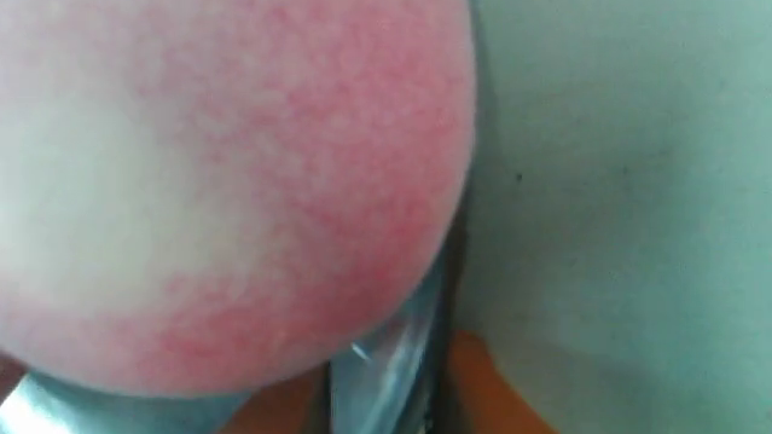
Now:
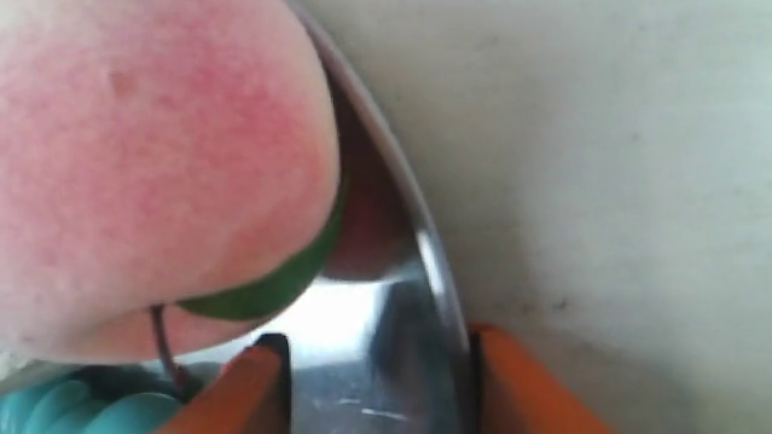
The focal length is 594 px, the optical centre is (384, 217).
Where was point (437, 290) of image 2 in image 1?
moved
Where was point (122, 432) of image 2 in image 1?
out of view
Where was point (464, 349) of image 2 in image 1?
moved
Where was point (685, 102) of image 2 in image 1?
out of view
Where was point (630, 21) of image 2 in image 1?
out of view
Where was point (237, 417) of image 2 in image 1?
on the gripper
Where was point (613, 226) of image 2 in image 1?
out of view
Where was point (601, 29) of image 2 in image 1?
out of view
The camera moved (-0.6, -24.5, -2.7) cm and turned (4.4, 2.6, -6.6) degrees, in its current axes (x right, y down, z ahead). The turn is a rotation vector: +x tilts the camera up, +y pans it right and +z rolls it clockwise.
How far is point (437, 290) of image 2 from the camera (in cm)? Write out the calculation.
Match in image 1: it moved, so can't triangulate
Depth by eye ≈ 11.4 cm
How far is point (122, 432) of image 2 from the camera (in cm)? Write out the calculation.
Match in image 1: out of view, so can't triangulate
Depth by eye ≈ 14.1 cm
